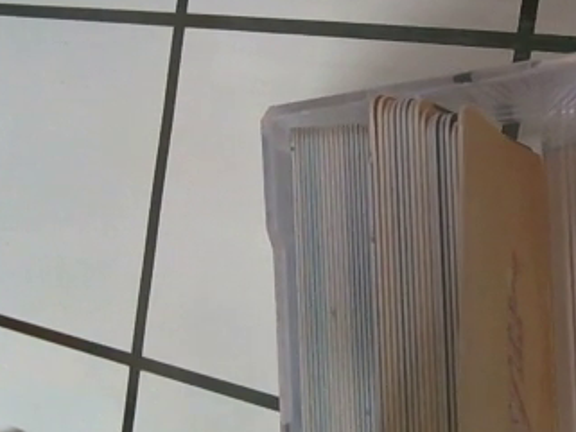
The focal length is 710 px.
closer to camera: point (219, 205) or point (438, 379)?
Answer:
point (438, 379)
closer to camera: point (463, 27) or point (110, 332)?
Answer:
point (463, 27)
closer to camera: point (395, 282) or point (305, 18)?
Answer:
point (395, 282)
Less than 5.6 centimetres from the camera: is that where point (429, 119) is?
Answer:
no
How far is point (429, 119) away from point (219, 205)? Don't use digits.
Answer:
eleven centimetres
